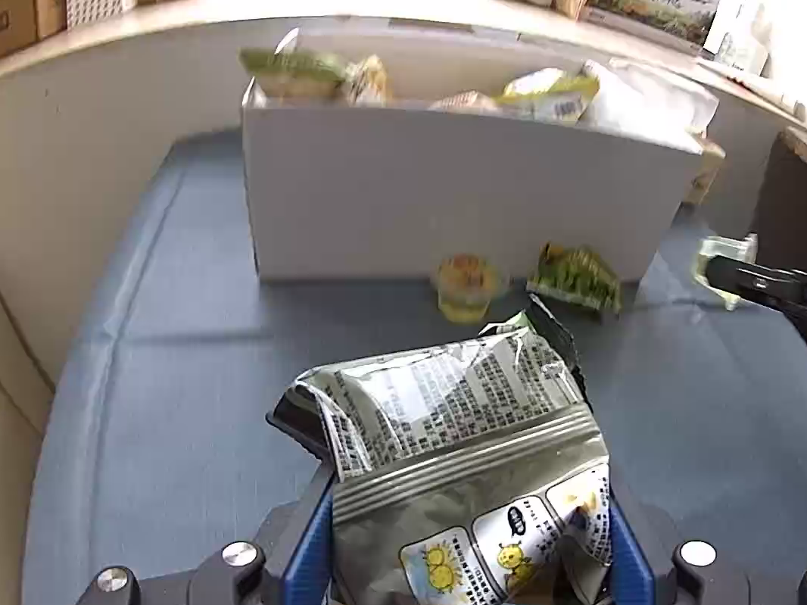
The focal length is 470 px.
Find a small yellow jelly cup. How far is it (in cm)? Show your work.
Position in the image: (468, 287)
Endpoints: (444, 316), (486, 259)
Span in pixels = √((486 − 444)² + (316 − 259)²) = 71 px
Actual span ≈ 4.3 cm
Depth = focal length × actual span ÷ span in pixels = 470 × 4.3 ÷ 71 = 28.5 cm
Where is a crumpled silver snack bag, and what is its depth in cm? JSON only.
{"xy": [456, 461], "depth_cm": 9.7}
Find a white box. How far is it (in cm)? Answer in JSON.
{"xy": [456, 196], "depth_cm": 26.6}
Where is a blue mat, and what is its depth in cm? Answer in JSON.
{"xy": [176, 423], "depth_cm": 20.4}
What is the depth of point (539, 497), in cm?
9.5
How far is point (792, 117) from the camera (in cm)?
58.8
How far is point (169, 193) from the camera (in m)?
0.334
